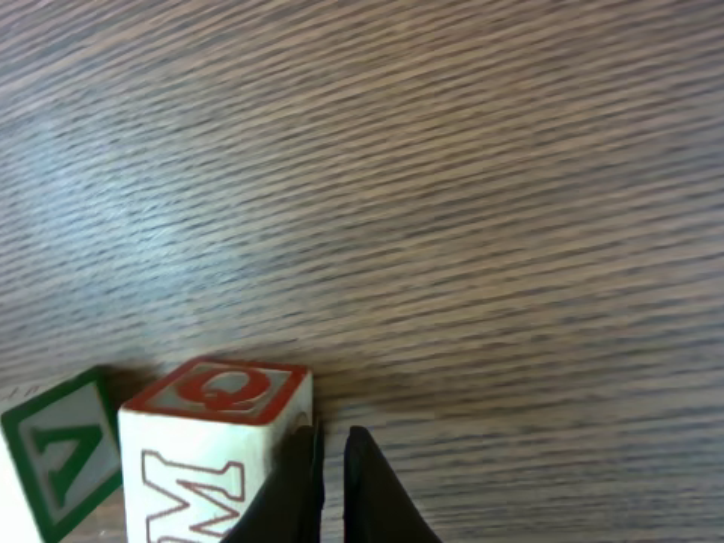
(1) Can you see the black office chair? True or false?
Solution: false
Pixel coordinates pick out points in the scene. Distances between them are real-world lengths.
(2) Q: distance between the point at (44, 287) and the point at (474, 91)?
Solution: 11.1 centimeters
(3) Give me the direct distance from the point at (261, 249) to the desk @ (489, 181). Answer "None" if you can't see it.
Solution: 5.0 centimeters
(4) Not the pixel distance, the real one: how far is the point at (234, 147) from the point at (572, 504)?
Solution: 10.4 centimeters
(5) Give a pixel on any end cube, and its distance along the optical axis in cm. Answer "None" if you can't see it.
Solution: (217, 430), 8.2 centimeters
